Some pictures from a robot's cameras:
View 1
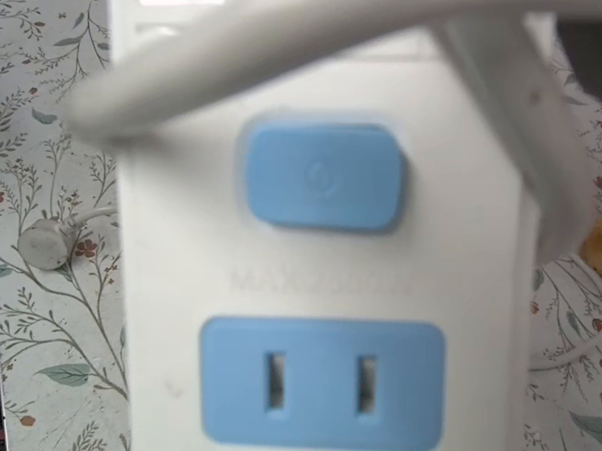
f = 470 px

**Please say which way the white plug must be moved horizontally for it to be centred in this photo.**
right

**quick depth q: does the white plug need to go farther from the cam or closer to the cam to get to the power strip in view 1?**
closer

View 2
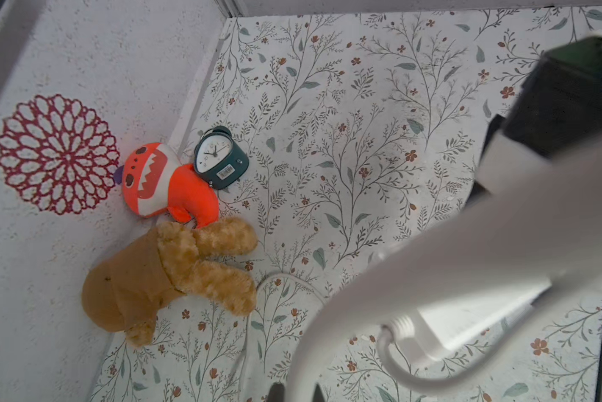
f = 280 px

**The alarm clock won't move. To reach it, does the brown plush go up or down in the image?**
up

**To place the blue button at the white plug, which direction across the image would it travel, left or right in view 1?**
left

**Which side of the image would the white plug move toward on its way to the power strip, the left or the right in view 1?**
right

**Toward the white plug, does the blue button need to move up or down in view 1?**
down

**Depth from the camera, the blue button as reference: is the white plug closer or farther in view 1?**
farther

